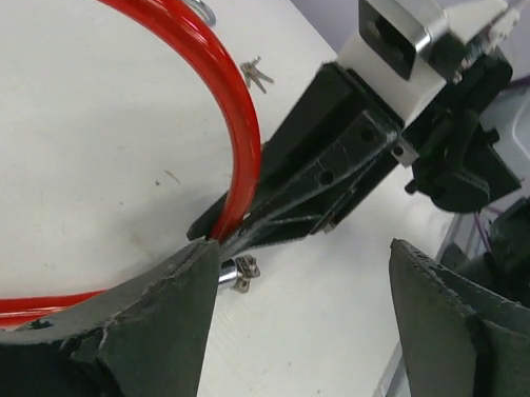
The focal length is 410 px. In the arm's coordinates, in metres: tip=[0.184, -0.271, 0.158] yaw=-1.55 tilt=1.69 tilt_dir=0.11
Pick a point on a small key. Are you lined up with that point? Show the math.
Small key: at (252, 74)
Where the gripper would land if lowered vertically: (145, 380)
Error right in the image ~ 0.012 m
Error up in the image ~ 0.360 m
Image right, in the arm's axes = (cos(yaw), sin(yaw)) = (cos(-1.55), sin(-1.55)) = (0.021, -1.000)
Image up, in the arm's axes = (-sin(yaw), cos(yaw)) = (1.000, 0.021)
Move = error right * image right + error up * image up = 0.012 * (0.021, -1.000) + 0.360 * (1.000, 0.021) = (0.360, -0.004) m
Target = tip + move = (0.184, -0.271) + (0.360, -0.004) = (0.544, -0.275) m
Length of the move = sqrt(0.360**2 + (-0.004)**2) = 0.360 m
Lined up (within 0.02 m)? 0.360 >= 0.02, so no
